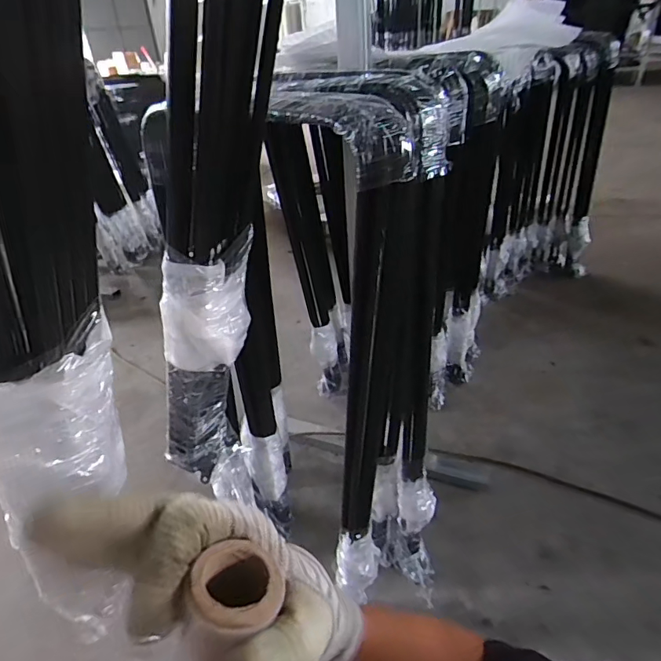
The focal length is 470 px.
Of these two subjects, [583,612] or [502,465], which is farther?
[502,465]

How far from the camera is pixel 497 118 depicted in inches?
34.45

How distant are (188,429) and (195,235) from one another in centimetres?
19.3

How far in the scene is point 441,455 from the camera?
1185mm

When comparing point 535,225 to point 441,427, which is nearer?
point 441,427

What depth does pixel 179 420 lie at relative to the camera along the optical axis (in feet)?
1.379

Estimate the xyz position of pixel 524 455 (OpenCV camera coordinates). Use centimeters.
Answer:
(44.9, 29.1, 108.7)

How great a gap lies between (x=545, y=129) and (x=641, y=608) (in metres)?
1.314

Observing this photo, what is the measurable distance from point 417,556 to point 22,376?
2.769ft

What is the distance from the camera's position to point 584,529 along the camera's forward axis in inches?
36.85

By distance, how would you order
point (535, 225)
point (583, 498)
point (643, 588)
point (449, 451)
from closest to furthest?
1. point (643, 588)
2. point (583, 498)
3. point (449, 451)
4. point (535, 225)

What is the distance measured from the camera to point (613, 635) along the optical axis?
793mm

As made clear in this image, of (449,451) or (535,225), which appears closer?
(449,451)

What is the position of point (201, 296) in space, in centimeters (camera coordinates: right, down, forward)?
(-9.2, -2.4, 33.3)

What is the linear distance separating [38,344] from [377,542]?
2.763ft

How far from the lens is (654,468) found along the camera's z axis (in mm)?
1049

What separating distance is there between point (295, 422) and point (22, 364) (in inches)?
43.04

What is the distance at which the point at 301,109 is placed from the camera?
1.522ft

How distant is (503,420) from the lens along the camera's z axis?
121.2 cm

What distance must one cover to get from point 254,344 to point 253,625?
653 mm

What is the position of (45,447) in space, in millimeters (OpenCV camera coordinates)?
(-145, 59, 238)

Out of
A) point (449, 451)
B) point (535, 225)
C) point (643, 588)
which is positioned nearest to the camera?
point (643, 588)

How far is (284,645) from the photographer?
6.75 inches
